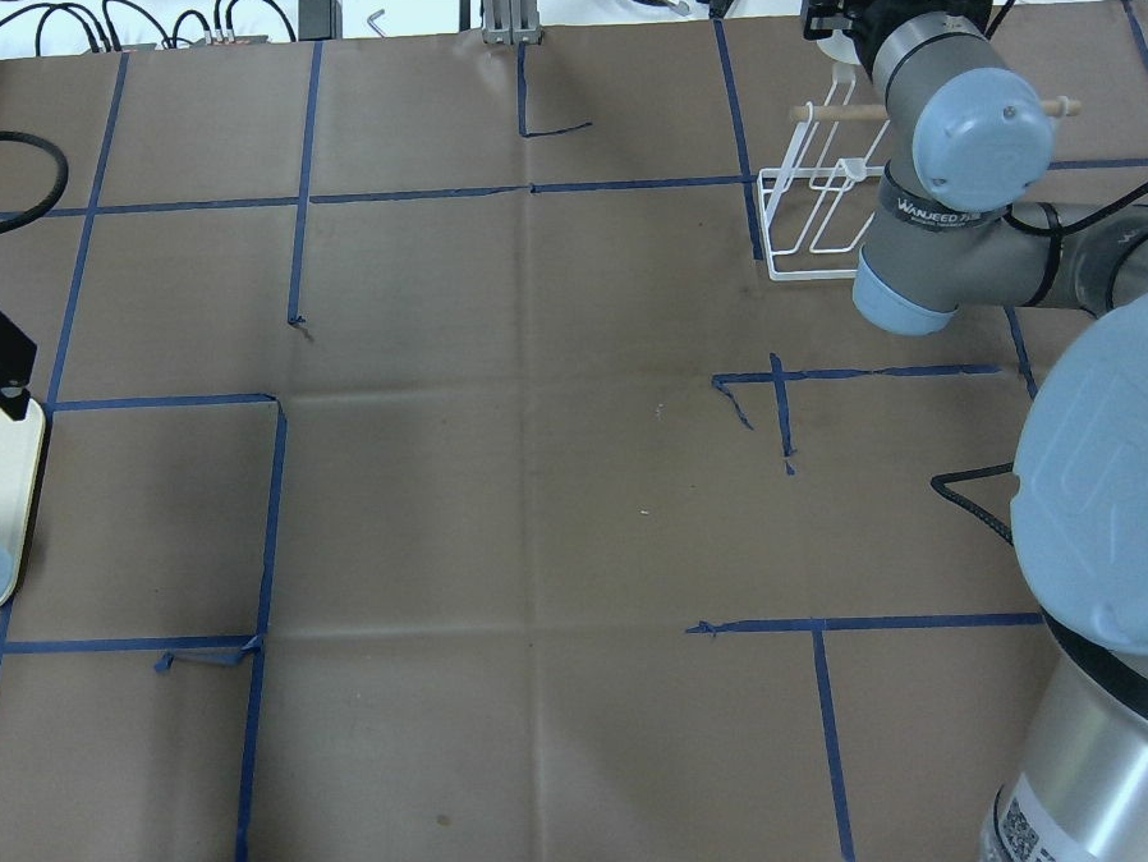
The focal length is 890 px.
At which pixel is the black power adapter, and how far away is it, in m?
(318, 9), 1.210 m
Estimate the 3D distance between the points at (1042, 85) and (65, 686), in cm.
118.1
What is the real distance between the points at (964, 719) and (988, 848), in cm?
39.0
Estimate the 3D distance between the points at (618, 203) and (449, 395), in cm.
28.6
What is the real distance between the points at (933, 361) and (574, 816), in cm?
54.1
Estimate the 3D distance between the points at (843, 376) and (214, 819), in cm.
69.1
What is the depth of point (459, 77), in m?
1.050
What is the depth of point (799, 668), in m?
0.764
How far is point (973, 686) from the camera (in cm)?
74.9
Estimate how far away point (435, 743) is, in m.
0.753
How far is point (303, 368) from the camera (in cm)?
90.7
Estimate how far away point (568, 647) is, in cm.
77.8
